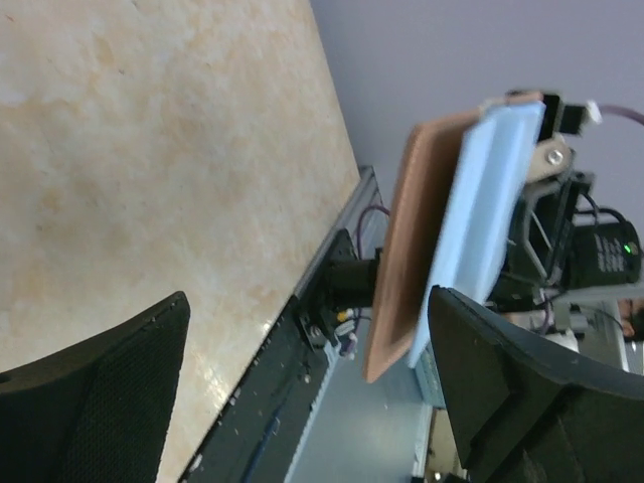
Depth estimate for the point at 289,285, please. 484mm
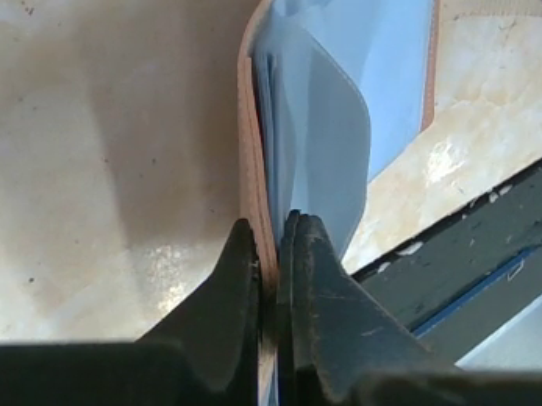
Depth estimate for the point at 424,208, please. 305mm
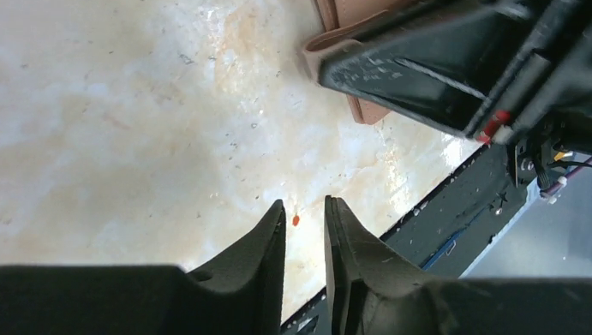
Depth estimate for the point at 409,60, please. 163mm
